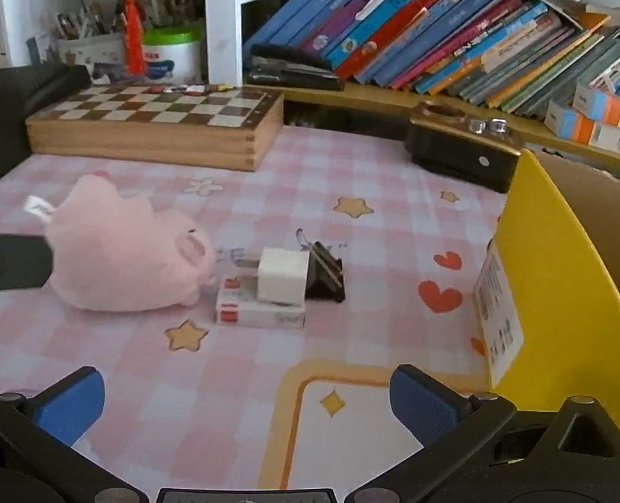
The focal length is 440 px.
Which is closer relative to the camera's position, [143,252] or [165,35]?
[143,252]

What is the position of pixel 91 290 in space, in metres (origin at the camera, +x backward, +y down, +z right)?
(-0.243, 0.023, -0.131)

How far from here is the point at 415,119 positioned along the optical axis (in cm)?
45.8

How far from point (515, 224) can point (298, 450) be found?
18.0 cm

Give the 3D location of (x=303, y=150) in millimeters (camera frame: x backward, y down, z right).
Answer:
(-490, -114, -6)

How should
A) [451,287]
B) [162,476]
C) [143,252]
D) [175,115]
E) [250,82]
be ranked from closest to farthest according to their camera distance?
1. [162,476]
2. [143,252]
3. [451,287]
4. [175,115]
5. [250,82]

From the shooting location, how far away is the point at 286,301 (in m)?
0.265

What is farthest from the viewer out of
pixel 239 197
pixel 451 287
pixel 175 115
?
pixel 175 115

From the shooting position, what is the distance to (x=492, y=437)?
73 mm

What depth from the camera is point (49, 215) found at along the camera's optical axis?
0.229 m

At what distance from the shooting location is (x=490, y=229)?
0.395 metres

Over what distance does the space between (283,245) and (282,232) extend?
0.058ft

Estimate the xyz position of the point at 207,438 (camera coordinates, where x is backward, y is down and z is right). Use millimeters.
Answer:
(-205, 94, -50)

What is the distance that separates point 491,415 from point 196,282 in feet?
0.690

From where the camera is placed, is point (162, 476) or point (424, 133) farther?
point (424, 133)

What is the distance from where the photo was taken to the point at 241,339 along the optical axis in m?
0.263

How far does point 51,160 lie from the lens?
444mm

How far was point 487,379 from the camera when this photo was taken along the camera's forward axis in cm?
25.1

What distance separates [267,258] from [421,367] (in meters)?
0.114

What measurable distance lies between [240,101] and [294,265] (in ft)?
0.961

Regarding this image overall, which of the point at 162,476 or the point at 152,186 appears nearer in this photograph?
the point at 162,476

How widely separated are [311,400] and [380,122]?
1.397ft

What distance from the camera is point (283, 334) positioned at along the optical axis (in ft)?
0.886
